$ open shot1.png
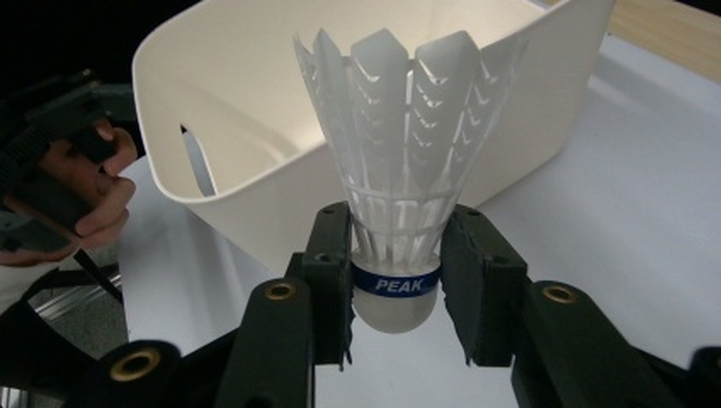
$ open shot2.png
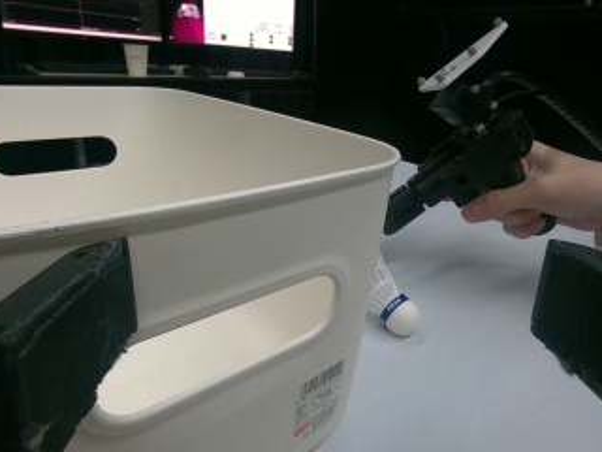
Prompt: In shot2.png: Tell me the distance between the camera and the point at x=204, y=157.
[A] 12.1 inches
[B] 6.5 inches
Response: [A] 12.1 inches

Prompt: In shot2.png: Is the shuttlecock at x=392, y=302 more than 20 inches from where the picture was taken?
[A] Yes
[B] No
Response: [B] No

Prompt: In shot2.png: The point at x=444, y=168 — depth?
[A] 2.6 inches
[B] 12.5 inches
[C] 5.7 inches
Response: [B] 12.5 inches

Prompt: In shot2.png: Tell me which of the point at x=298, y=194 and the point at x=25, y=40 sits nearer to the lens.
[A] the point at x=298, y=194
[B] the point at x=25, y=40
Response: [A] the point at x=298, y=194

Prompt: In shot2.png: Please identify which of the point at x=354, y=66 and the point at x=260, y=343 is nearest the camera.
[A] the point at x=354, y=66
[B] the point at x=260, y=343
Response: [B] the point at x=260, y=343

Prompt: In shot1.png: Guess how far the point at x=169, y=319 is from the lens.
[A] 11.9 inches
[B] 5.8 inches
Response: [A] 11.9 inches

